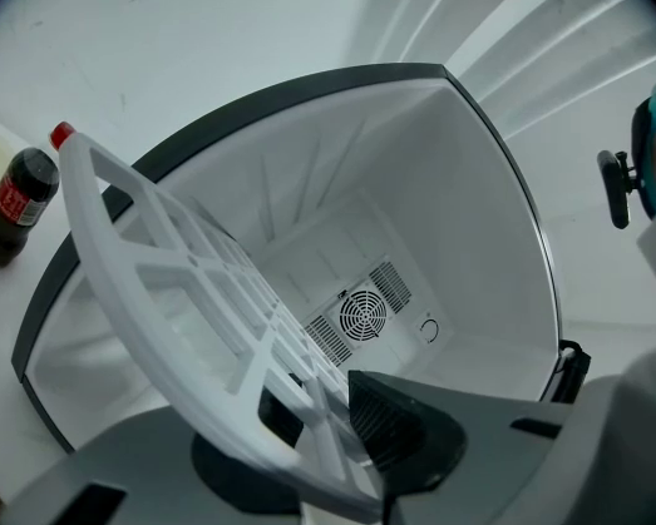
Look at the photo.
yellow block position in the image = not visible
nearest to cam (pixel [414, 176]|pixel [452, 261]) = pixel [414, 176]
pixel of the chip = can't see any chip
